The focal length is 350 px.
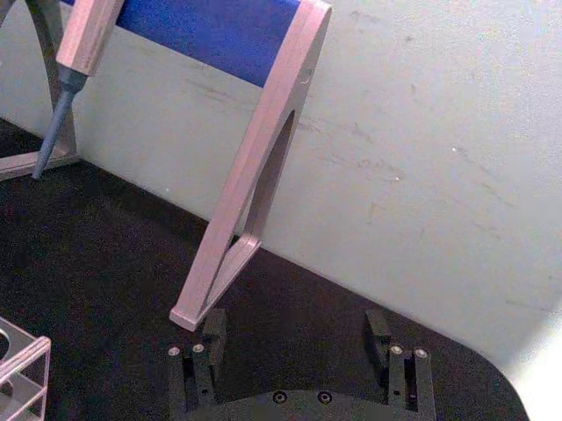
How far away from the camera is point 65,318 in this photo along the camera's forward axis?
264 mm

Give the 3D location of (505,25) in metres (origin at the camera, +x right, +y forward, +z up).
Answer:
(0.205, 0.311, 0.168)

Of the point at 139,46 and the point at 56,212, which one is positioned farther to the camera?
the point at 139,46

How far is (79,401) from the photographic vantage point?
0.22 m

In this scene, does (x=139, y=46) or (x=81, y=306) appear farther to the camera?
(x=139, y=46)

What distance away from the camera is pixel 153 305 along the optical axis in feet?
1.00

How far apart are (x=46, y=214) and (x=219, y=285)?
198 millimetres

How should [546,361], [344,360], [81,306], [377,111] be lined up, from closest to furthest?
[81,306], [344,360], [377,111], [546,361]

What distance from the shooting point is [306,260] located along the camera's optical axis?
0.45 meters

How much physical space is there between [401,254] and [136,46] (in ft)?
1.34

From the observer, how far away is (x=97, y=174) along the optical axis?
463 mm

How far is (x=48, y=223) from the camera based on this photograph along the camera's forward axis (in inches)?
13.68

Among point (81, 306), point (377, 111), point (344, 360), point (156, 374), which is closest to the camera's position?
point (156, 374)

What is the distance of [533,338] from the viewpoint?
1.315ft

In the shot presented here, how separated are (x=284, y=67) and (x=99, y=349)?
0.811 feet

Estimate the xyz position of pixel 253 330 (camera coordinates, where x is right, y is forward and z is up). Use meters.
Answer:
(-0.024, 0.321, -0.111)

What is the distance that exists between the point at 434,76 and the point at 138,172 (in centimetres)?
38.1

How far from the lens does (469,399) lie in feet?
1.12

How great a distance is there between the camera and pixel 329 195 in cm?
41.0

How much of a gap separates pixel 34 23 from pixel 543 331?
65.0cm

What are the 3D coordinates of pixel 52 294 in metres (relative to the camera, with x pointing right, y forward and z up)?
(-0.185, 0.279, -0.068)

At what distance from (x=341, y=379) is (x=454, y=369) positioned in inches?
6.07

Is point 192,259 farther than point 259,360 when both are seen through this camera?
Yes
